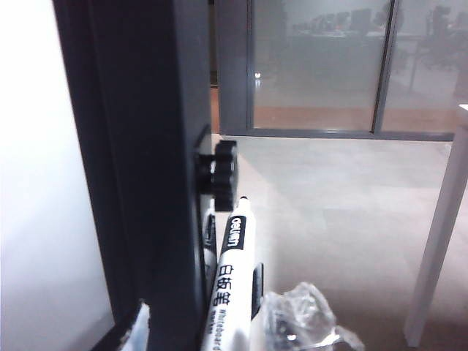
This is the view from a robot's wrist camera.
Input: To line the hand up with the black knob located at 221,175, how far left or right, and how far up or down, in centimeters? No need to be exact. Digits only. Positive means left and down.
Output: (0, -3)
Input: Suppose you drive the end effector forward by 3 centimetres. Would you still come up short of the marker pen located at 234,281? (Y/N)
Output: N
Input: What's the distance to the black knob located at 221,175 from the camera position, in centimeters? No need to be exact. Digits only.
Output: 9
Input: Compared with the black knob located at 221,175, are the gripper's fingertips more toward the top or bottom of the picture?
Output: bottom
